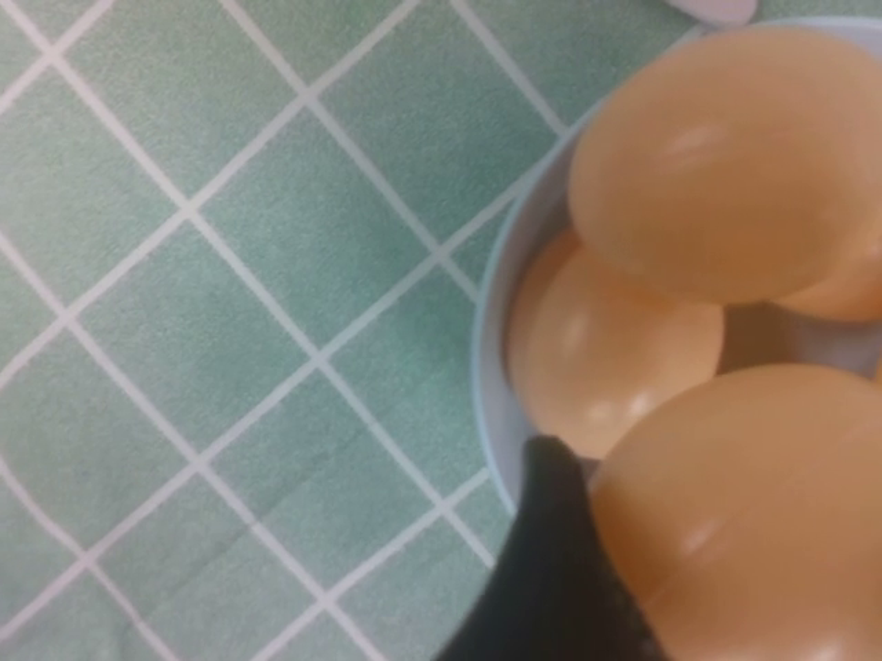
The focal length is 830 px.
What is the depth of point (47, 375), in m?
0.209
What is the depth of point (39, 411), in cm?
21.0
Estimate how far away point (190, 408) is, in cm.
20.8
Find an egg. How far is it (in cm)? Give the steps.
Position in the image: (726, 171)
Endpoints: (725, 33), (725, 302)
Size in the image = 302 - 33 = 269 px
Physical size: about 4.2 cm
Depth = focal length * physical size / size in the image = 830 * 4.2 / 269 = 13.0 cm
